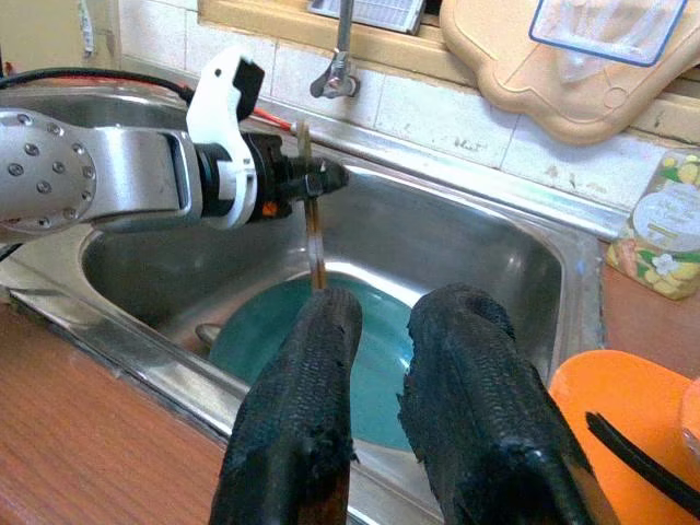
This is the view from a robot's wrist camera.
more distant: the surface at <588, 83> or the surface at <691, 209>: The surface at <588, 83>.
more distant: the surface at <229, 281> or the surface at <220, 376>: The surface at <229, 281>.
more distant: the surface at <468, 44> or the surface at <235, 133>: The surface at <468, 44>.
